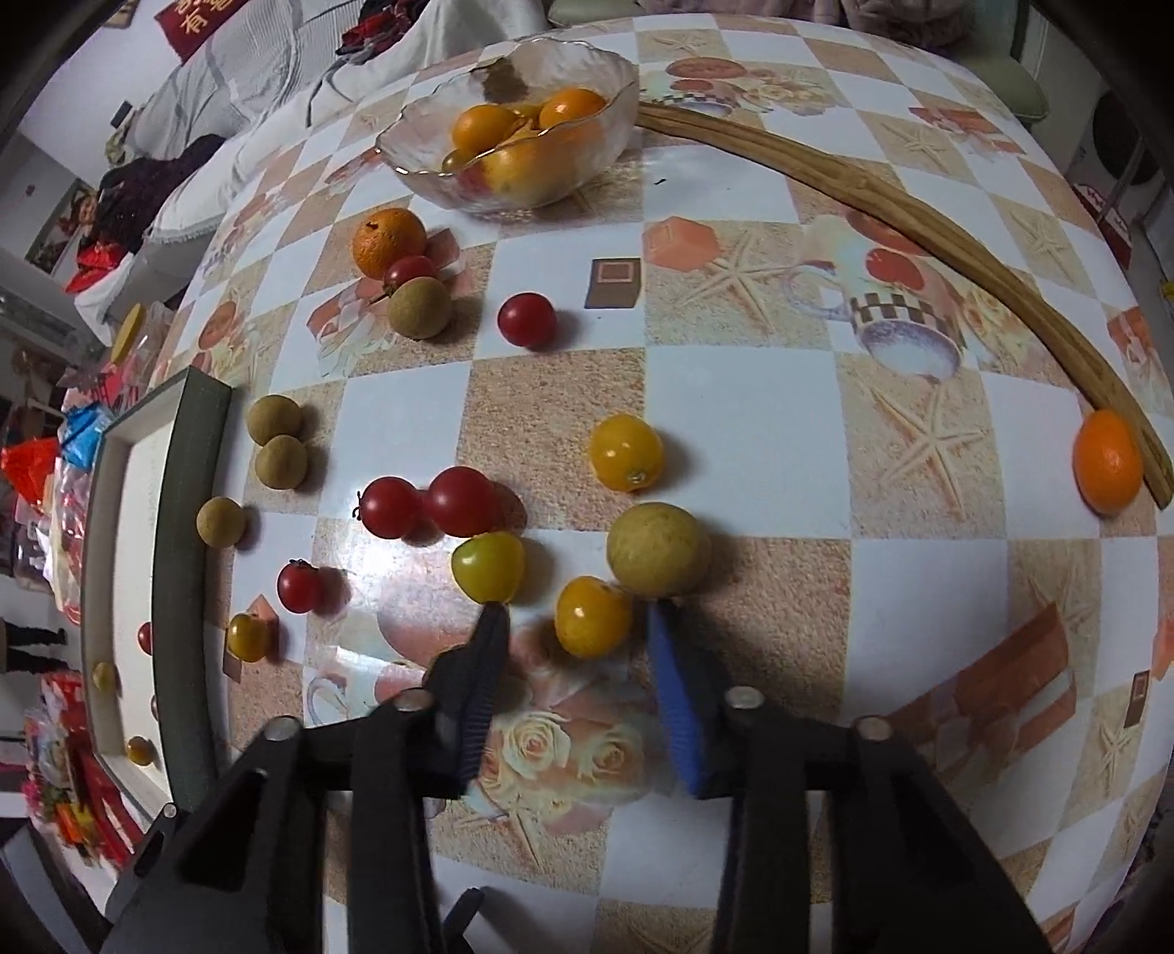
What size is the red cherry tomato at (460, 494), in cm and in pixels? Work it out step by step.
Real span ≈ 2.1 cm
Opposite edges: (460, 467), (460, 536)
Apparent span = 536 - 467 = 69 px
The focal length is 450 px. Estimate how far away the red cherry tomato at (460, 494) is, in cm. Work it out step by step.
Depth = focal length × real span / apparent span = 450 × 2.1 / 69 = 13.7 cm
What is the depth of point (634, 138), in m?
0.17
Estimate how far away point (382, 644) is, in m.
0.15
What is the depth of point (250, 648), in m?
0.15
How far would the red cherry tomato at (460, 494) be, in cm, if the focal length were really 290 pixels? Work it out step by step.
Depth = focal length × real span / apparent span = 290 × 2.1 / 69 = 8.8 cm
